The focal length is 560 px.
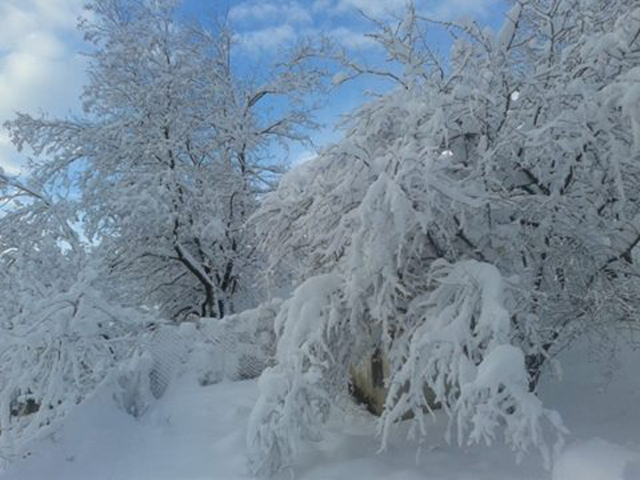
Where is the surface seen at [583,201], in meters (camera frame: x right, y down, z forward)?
(2.14, -0.31, 4.58)

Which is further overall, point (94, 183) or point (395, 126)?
point (94, 183)

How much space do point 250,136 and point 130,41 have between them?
121 inches

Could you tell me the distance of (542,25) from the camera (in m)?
5.27

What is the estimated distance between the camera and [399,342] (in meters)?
4.44

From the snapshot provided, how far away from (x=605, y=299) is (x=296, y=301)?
2.42 metres

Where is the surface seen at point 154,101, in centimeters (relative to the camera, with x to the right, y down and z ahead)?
(-332, -279, 1136)

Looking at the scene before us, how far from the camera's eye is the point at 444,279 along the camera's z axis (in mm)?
4133

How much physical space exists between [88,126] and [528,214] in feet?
30.9

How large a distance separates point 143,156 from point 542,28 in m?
8.25

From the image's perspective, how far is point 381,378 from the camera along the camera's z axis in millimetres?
6113

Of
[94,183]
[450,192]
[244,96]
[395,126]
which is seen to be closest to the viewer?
[450,192]

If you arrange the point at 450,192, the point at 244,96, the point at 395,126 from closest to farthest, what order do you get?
the point at 450,192, the point at 395,126, the point at 244,96

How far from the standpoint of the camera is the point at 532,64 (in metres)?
5.31

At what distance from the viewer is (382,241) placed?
399 centimetres

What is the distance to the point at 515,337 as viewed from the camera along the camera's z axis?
13.9 feet

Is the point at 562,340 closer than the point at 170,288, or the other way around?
the point at 562,340

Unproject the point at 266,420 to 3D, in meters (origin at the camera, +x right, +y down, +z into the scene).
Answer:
(-0.43, 1.44, 4.52)

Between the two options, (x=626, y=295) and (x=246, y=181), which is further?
(x=246, y=181)

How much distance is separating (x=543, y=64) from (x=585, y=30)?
0.43 metres

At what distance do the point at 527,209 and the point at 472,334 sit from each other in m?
1.22

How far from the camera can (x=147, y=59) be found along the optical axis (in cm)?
1160

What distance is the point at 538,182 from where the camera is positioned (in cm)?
470
